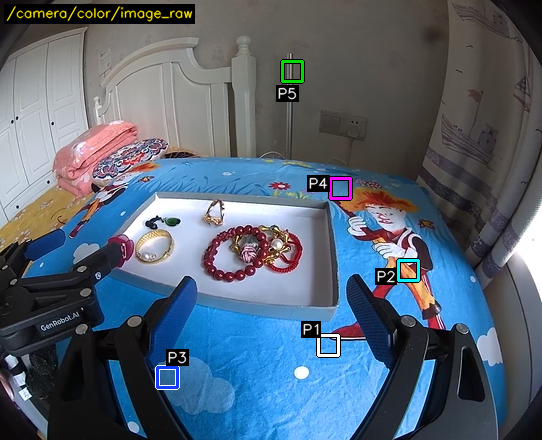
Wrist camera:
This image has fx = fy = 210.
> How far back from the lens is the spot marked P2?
Around 23.2cm.
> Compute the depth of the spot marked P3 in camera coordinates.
Approximately 13.4cm.
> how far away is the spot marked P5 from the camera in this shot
Estimated at 57.1cm.
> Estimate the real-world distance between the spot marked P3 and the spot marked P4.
I get 41.3cm.
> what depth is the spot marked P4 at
Looks like 40.2cm.
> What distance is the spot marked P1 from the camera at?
Around 16.6cm.
